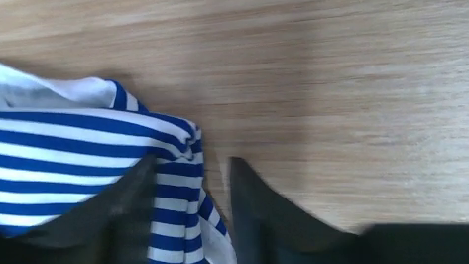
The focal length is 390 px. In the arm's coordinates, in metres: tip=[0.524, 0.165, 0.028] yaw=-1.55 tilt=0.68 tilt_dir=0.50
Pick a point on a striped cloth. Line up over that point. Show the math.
Striped cloth: pixel (10, 146)
Going straight down, the gripper lands at: (190, 165)
Error right in the picture ≈ -0.068 m
Error up in the picture ≈ 0.004 m
Picture right, in the arm's axes = (cos(yaw), sin(yaw)) = (cos(-1.55), sin(-1.55)) = (0.021, -1.000)
Picture up, in the arm's axes = (-sin(yaw), cos(yaw)) = (1.000, 0.021)
Move = error right · picture right + error up · picture up = -0.068 · (0.021, -1.000) + 0.004 · (1.000, 0.021) = (0.003, 0.068) m
Target = tip + move = (0.524, 0.165) + (0.003, 0.068) = (0.527, 0.233) m
Length of the move = √(0.003² + 0.068²) = 0.068 m
Already lined up (within 0.02 m)? 0.068 ≥ 0.02, so no
